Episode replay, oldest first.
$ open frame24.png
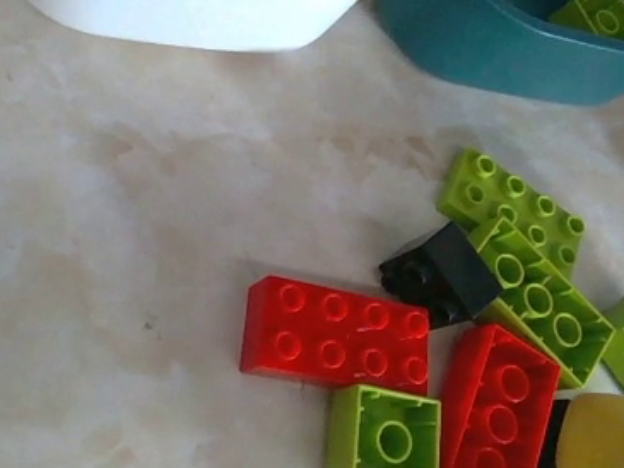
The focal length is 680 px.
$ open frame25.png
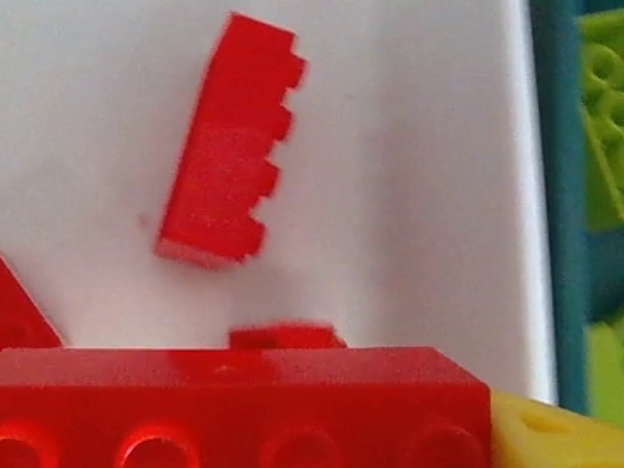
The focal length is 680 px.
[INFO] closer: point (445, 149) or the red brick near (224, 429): red brick near (224, 429)
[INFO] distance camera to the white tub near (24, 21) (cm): 18.4
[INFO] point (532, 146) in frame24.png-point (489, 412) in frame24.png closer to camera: point (489, 412) in frame24.png
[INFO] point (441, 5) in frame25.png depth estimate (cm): 18.3
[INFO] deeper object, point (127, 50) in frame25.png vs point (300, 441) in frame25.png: point (127, 50) in frame25.png
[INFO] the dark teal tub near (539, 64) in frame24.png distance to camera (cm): 28.5
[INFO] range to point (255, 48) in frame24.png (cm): 26.6
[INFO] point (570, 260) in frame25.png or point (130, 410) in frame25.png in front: point (130, 410) in frame25.png
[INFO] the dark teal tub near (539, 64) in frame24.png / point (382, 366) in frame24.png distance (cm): 14.3
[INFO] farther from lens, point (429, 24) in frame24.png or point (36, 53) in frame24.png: point (429, 24) in frame24.png
